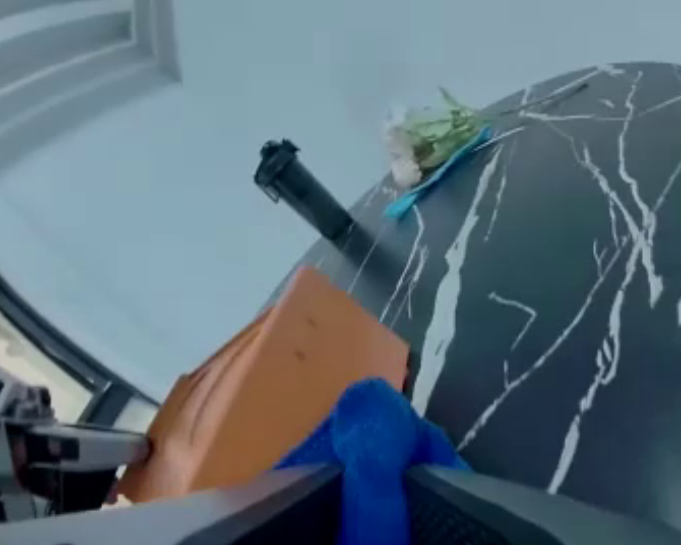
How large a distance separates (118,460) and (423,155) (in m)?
0.481

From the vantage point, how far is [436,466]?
0.083 metres

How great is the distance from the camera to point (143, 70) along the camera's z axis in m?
1.239

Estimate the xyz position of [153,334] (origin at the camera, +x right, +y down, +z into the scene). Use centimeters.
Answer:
(-53.1, 16.0, 79.7)

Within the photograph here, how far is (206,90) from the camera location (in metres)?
1.240

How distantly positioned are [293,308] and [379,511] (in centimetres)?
8.9

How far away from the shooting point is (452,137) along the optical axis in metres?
0.376

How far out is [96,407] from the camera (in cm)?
79.1

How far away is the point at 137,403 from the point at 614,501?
1.227m

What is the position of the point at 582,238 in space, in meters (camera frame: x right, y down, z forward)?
(0.122, -0.021, 0.130)

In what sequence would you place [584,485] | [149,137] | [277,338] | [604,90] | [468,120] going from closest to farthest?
[584,485] → [277,338] → [604,90] → [468,120] → [149,137]

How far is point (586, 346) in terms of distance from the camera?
0.092m

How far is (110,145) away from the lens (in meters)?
0.994

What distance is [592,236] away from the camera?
125 mm

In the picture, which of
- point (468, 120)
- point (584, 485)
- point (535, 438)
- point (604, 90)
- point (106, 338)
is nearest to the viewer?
point (584, 485)

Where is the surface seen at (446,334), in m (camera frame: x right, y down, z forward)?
(0.059, 0.034, 0.163)

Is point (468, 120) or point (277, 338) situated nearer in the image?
point (277, 338)

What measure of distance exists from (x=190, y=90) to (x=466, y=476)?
169.0 cm

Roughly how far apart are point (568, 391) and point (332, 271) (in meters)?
0.383

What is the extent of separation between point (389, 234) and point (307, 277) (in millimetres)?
238

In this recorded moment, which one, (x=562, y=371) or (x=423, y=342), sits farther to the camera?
(x=423, y=342)

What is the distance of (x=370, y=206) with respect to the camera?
1.899 feet

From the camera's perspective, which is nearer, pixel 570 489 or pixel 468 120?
pixel 570 489
